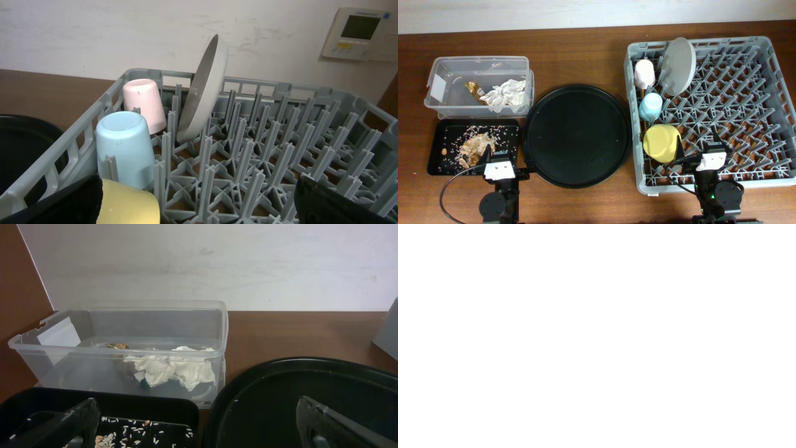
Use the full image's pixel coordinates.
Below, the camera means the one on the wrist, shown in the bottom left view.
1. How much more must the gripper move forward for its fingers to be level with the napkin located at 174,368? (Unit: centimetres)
21.4
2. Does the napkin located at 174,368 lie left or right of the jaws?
left
